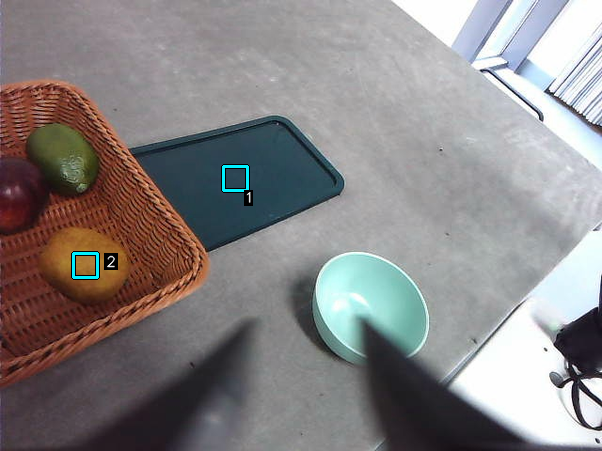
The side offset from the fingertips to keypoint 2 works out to 7 in to the left.
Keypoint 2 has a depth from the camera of 14 in.
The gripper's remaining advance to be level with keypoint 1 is 16 in.
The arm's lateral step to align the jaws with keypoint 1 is 4 in to the left.
